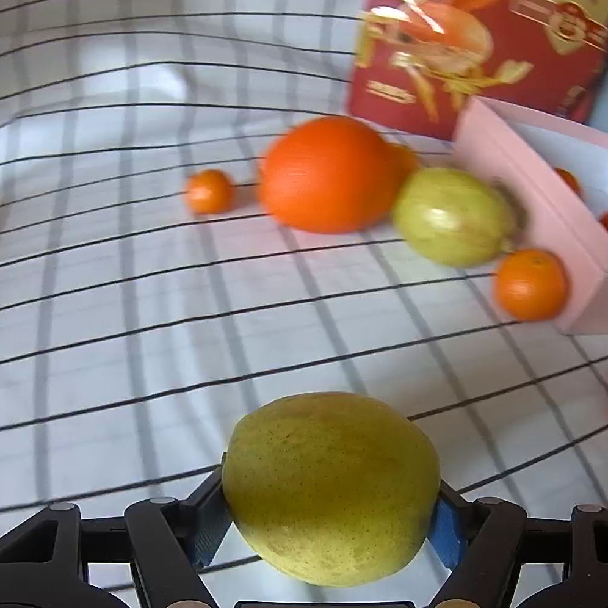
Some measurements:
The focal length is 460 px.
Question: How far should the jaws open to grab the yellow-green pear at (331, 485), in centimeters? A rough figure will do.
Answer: 6 cm

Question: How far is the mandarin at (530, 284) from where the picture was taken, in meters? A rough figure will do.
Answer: 0.23 m

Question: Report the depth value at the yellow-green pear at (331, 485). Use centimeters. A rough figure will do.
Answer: 11 cm

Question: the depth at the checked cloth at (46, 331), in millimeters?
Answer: 202 mm

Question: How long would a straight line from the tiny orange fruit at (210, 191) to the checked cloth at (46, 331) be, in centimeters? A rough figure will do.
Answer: 12 cm

